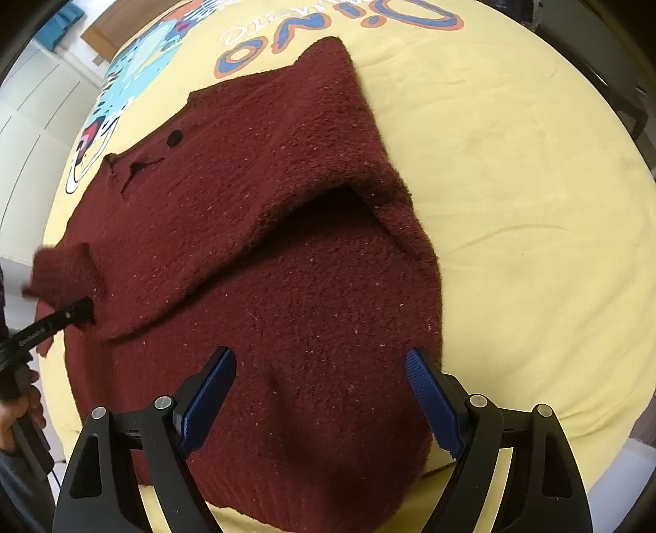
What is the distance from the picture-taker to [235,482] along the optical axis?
0.13 metres

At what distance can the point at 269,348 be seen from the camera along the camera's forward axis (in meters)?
0.14

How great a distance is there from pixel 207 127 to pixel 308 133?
12.1cm

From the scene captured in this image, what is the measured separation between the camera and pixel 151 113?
0.25m

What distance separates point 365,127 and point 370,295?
0.315ft

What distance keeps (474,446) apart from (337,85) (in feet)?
0.65

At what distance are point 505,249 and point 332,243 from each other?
10.2 cm

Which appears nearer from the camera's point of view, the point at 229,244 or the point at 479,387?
the point at 479,387

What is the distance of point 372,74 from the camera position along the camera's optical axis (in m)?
0.16

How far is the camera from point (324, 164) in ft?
0.39

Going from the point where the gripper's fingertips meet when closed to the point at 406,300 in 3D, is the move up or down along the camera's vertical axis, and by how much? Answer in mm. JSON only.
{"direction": "up", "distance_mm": 26}

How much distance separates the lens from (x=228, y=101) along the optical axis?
0.18m

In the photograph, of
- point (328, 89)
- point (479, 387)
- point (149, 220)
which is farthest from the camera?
point (149, 220)

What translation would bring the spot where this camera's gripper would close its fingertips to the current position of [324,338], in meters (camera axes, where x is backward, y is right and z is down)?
(-0.004, -0.001, -0.006)

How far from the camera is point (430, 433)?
11.1cm

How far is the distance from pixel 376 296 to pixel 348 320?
19mm

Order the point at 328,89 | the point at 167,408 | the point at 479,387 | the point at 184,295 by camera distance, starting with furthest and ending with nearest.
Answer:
the point at 184,295, the point at 328,89, the point at 479,387, the point at 167,408

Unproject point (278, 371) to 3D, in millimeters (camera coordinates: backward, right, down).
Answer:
(-137, -26, 51)

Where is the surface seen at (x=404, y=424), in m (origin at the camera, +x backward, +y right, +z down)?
(-0.115, 0.043, 0.077)

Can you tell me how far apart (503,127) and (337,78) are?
127mm

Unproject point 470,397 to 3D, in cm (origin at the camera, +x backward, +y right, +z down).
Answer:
(-7.1, 5.1, 4.1)

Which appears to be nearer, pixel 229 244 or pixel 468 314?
pixel 468 314

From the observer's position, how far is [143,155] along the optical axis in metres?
0.21

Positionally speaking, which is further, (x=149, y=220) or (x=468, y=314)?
(x=149, y=220)

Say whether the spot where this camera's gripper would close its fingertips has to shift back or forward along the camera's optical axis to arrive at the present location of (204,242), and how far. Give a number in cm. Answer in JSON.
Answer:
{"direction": "forward", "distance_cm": 3.0}

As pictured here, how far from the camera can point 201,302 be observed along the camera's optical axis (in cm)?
15.8

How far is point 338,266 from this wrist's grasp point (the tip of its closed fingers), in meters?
0.05
